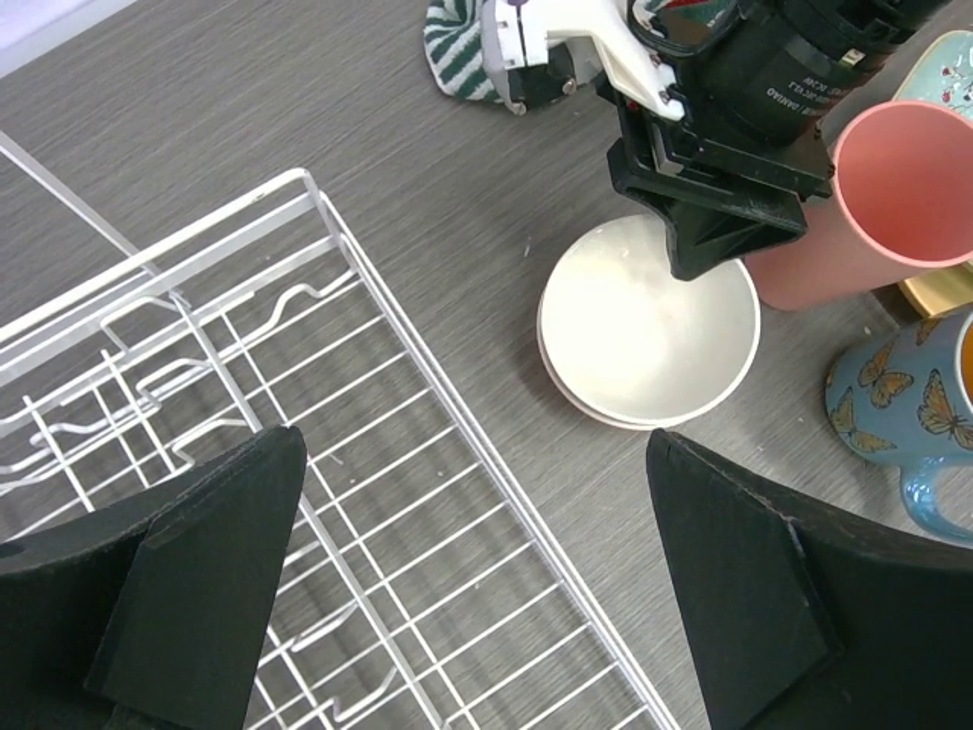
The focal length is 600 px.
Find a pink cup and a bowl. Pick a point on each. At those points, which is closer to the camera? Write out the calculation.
Pink cup: at (897, 219), depth: about 33.6 cm
Bowl: at (646, 349), depth: about 37.2 cm
Depths: 33.6 < 37.2
Closer: pink cup
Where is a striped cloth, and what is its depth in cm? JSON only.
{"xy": [450, 34], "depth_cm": 41.0}
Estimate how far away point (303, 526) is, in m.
0.371
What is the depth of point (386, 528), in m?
0.374
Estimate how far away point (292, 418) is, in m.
0.384
